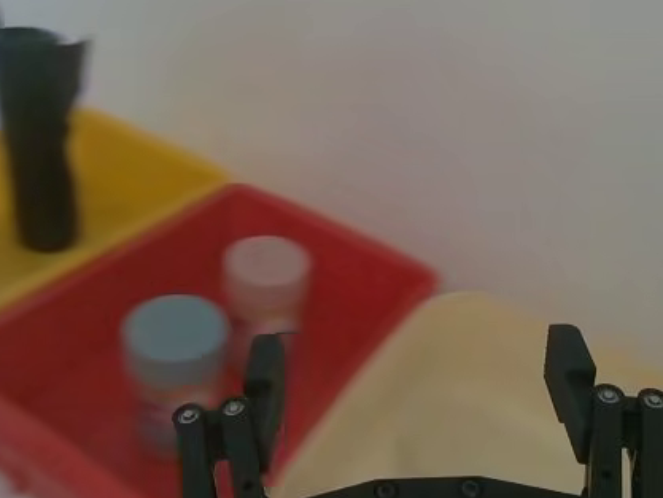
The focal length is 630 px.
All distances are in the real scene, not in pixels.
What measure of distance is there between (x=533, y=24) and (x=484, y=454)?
0.272m

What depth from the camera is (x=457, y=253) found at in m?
0.452

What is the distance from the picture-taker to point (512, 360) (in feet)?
1.320

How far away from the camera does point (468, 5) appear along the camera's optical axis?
0.371 metres

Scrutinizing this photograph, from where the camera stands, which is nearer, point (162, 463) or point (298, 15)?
point (162, 463)

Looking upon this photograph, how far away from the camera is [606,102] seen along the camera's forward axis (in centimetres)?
35.9

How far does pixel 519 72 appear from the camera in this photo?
0.375 metres

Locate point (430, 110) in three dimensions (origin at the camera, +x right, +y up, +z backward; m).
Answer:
(0.067, 0.093, -0.414)

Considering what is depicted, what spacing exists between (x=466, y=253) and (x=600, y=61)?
0.163 metres

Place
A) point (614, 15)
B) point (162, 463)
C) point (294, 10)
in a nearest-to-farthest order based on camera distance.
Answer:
point (614, 15)
point (162, 463)
point (294, 10)

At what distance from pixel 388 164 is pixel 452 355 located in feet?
0.462

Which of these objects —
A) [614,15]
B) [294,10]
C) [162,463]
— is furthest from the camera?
[294,10]

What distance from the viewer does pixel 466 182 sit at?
0.426 m

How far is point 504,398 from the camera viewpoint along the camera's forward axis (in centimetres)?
41.5

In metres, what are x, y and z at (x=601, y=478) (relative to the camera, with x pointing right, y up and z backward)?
(0.057, -0.048, -0.129)

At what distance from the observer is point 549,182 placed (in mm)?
398

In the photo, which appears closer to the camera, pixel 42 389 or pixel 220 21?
pixel 42 389

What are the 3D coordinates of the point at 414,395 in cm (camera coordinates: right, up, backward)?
(5.6, -9.8, -42.4)

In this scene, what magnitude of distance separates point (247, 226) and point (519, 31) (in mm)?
246

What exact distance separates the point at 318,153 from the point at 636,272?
239 millimetres

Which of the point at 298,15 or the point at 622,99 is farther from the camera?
the point at 298,15

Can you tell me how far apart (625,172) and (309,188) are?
0.230 m

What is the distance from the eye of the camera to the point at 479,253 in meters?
0.445
